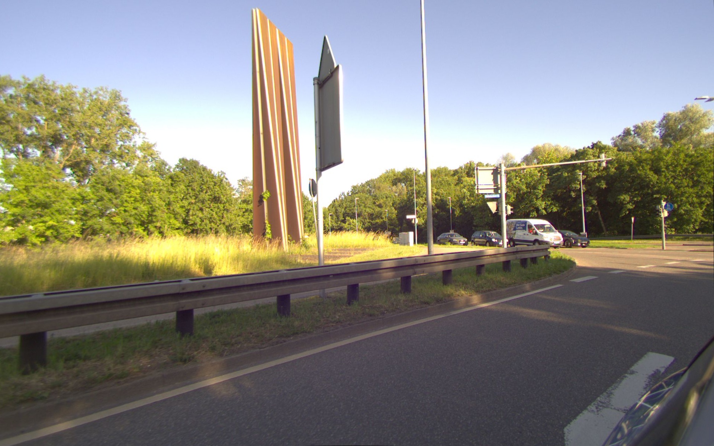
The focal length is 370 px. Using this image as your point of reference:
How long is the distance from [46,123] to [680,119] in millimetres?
101185

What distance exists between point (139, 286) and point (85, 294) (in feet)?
3.23

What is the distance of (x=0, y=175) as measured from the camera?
125 ft

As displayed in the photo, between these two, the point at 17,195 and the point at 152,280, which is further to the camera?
the point at 17,195

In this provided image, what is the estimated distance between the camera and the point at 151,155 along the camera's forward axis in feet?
223

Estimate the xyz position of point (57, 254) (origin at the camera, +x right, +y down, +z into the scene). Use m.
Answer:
(-7.40, 0.86, 9.27)

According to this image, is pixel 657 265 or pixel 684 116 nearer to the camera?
pixel 657 265

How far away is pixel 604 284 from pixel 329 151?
24.6ft

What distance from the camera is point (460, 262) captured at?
753cm

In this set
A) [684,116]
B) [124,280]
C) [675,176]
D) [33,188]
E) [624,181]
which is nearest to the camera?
[124,280]

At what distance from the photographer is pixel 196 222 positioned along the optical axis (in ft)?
192

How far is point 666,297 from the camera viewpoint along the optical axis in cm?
749

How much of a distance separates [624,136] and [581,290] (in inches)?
2776

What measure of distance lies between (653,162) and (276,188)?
2009 inches

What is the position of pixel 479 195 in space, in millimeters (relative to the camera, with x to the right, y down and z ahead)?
(21987, -3869, 63820)

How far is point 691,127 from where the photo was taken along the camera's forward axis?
191 feet

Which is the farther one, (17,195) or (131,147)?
(131,147)

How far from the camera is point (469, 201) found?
6235 centimetres

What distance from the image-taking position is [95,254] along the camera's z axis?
929 centimetres

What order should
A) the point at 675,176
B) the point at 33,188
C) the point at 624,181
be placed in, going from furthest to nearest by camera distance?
the point at 624,181
the point at 675,176
the point at 33,188

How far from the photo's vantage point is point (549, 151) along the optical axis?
216 feet

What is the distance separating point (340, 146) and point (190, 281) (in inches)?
215

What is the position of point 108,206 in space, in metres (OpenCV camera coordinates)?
(-29.95, -1.46, 45.29)
